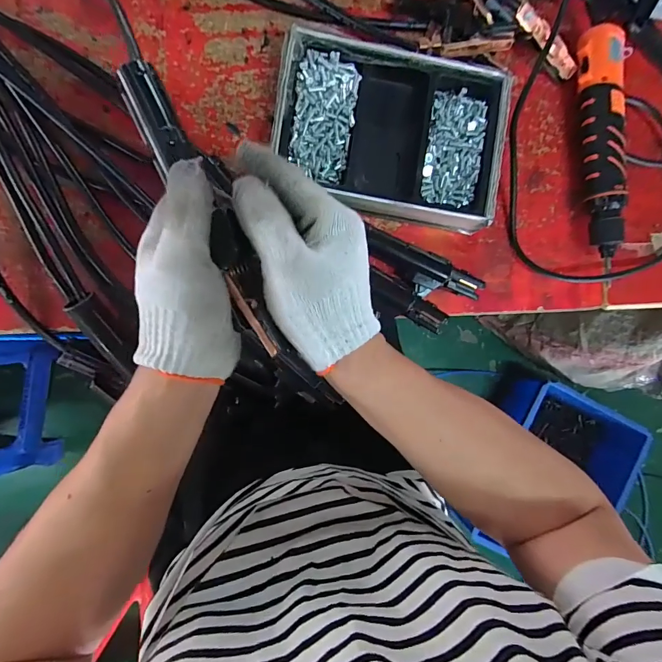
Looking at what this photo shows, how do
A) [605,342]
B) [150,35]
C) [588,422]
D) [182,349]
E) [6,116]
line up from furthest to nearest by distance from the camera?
[588,422]
[605,342]
[150,35]
[6,116]
[182,349]

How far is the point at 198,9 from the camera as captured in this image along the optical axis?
0.405 metres

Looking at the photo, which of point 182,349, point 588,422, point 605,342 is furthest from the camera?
point 588,422

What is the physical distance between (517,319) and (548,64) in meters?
0.791

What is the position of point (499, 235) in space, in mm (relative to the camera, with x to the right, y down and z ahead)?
(184, -104, 434)

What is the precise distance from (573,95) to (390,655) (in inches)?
20.76

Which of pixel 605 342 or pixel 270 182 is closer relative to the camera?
pixel 270 182

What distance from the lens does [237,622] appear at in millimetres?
270

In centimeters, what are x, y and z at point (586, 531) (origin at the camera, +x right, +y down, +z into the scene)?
(18.4, 14.5, 28.7)

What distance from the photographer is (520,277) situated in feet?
1.448

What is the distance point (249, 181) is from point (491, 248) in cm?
29.0

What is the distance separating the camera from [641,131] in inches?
17.58

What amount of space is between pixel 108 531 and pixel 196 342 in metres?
0.148

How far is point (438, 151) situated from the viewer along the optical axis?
0.409 metres

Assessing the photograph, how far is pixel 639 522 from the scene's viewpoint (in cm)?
127.9

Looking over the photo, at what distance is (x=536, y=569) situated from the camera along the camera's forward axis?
0.301 m

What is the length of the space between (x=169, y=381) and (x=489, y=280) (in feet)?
1.142

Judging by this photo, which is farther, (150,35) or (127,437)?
(150,35)

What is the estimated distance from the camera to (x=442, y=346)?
1.251 metres

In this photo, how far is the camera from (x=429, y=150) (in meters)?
0.400

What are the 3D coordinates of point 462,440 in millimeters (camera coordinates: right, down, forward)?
(96, 80, 290)

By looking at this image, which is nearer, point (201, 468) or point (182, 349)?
point (182, 349)

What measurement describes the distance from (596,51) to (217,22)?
0.388 metres
